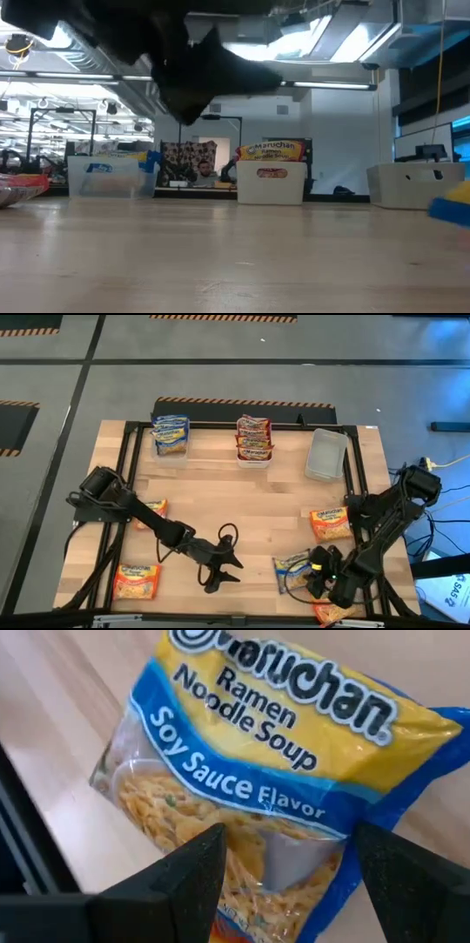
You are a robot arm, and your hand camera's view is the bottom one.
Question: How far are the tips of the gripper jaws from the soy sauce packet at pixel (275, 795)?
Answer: 21 millimeters.

